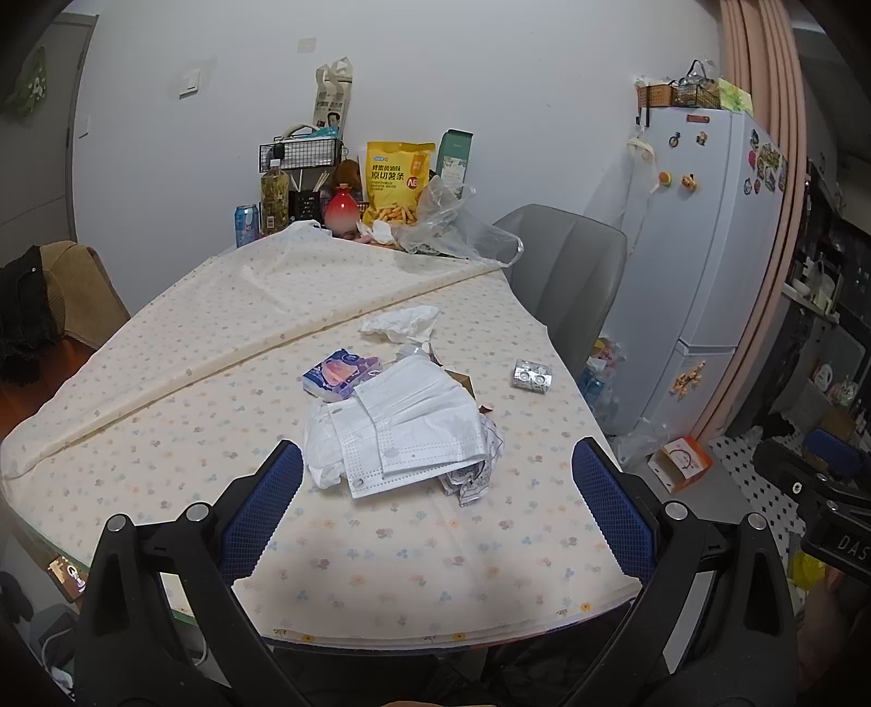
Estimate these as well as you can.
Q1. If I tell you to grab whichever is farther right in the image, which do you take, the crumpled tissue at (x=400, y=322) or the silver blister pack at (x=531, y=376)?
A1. the silver blister pack

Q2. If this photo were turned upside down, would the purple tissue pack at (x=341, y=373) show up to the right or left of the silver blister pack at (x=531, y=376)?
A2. right

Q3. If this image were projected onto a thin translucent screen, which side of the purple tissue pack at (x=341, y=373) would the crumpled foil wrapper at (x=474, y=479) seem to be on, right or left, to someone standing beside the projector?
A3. right

